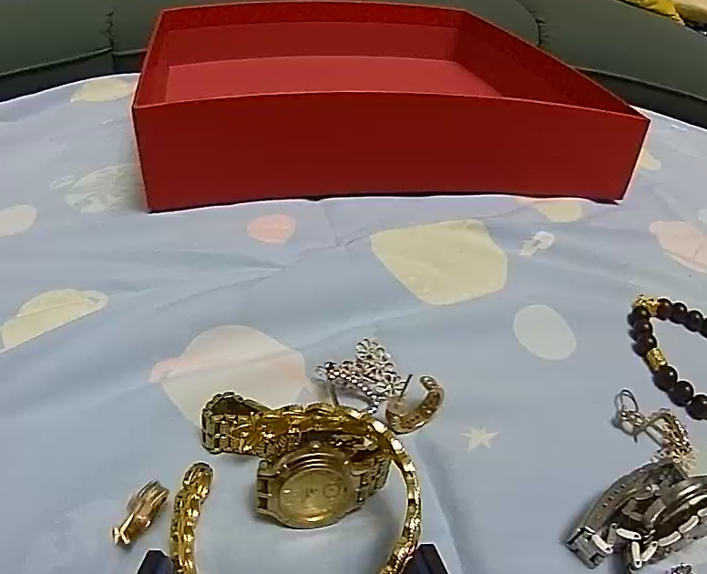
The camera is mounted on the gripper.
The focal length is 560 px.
So how far away from us is point x=666, y=388 in this picture, in mm? Leave out the unit.
173
So how far away from us is point x=264, y=363 in this picture, in mm? Leave out the unit.
163
So how far away from us is point x=399, y=277 in this picture, in mm? Leave out the unit.
197
